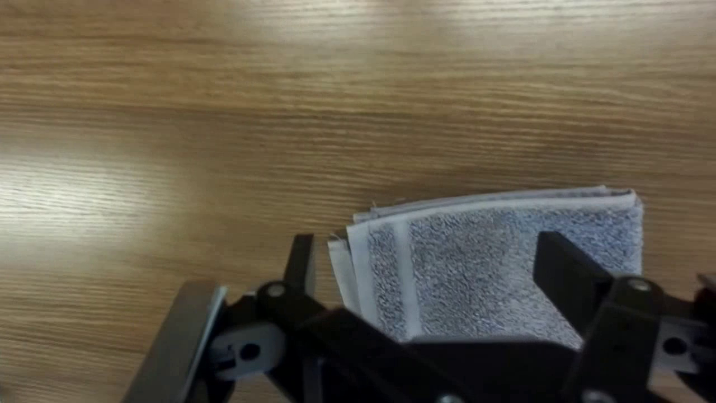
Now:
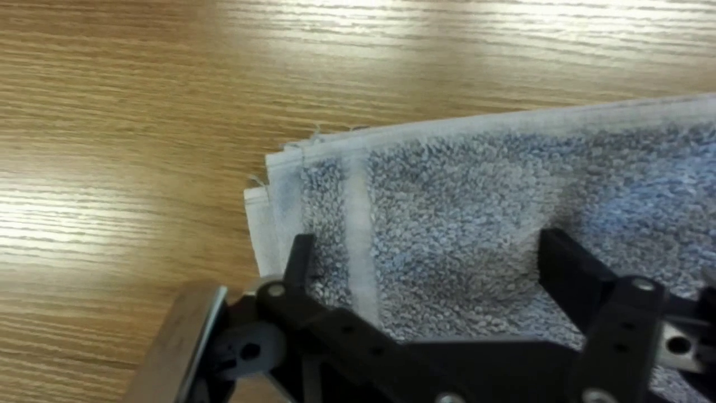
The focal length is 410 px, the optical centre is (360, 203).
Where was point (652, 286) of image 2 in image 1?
on the gripper
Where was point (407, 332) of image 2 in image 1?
hidden
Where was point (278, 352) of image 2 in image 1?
on the gripper
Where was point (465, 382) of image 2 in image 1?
on the gripper
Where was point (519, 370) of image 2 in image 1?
on the gripper
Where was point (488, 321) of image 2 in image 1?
hidden
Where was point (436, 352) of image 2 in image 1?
on the gripper
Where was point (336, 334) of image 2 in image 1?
on the gripper
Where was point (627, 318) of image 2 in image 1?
on the gripper
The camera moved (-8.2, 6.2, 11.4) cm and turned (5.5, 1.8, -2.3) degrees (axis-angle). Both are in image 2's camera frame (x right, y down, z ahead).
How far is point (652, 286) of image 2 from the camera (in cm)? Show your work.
Match in image 1: it moves with the camera, so can't triangulate
Estimated depth: about 11.5 cm
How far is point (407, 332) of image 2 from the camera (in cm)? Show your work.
Match in image 1: hidden, so can't triangulate
Estimated depth: about 17.1 cm
